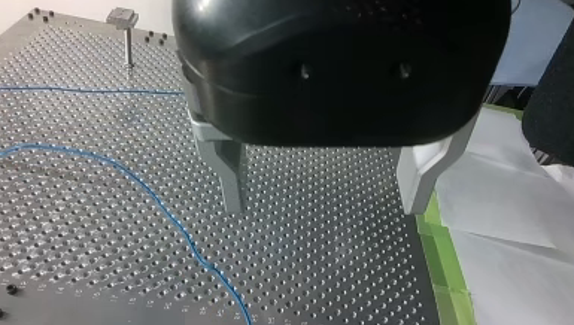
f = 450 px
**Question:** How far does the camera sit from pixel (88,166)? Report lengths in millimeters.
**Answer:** Approx. 662 millimeters

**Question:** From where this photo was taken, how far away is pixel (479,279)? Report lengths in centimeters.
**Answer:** Approx. 63.7 centimeters

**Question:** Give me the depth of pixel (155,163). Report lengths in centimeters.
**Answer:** Approx. 69.3 centimeters

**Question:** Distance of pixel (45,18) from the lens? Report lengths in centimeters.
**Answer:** Approx. 96.7 centimeters

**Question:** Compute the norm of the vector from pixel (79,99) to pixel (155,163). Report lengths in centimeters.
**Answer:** Approx. 20.5 centimeters

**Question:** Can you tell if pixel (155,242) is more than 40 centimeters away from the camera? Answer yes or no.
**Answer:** Yes

